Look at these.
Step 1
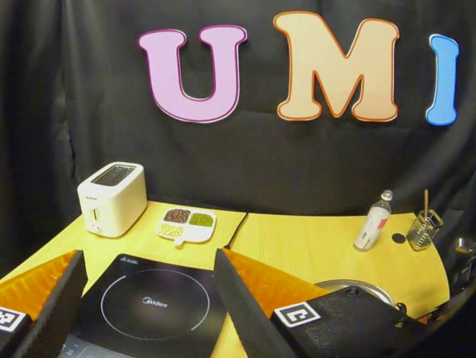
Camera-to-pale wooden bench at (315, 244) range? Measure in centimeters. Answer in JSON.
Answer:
{"estimate_cm": 63.9}
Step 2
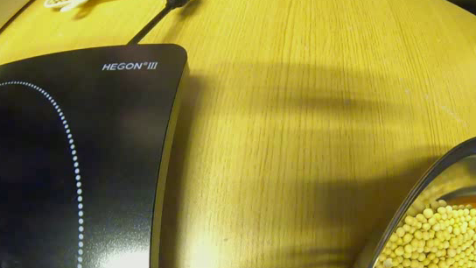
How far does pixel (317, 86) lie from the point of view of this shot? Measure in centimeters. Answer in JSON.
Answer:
{"estimate_cm": 20.1}
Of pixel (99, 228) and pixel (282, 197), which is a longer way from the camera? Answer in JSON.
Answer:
{"estimate": "pixel (282, 197)"}
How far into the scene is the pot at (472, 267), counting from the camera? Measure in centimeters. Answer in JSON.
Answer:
{"estimate_cm": 13.7}
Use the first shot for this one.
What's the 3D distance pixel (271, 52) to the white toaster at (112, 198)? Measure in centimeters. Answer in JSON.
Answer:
{"estimate_cm": 54.1}
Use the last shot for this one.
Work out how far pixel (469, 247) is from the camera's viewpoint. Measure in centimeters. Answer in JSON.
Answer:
{"estimate_cm": 14.4}
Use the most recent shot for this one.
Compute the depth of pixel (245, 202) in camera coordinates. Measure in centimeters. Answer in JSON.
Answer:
{"estimate_cm": 16.3}
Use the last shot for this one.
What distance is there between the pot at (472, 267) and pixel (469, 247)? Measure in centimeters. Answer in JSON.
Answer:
{"estimate_cm": 2.0}
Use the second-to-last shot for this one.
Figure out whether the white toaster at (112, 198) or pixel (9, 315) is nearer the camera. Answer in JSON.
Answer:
{"estimate": "pixel (9, 315)"}
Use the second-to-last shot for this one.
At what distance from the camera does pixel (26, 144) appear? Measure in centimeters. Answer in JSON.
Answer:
{"estimate_cm": 55.4}
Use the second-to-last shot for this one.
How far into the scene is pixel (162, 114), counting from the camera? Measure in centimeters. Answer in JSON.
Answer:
{"estimate_cm": 64.1}
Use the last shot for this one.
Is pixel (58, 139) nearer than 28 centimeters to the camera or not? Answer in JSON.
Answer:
{"estimate": true}
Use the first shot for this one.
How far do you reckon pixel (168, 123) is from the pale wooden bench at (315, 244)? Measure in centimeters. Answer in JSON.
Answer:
{"estimate_cm": 53.7}
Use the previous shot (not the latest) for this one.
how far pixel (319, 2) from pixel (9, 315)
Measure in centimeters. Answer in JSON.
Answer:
{"estimate_cm": 73.3}
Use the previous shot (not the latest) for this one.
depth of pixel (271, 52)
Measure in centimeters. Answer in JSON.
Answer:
{"estimate_cm": 54.4}
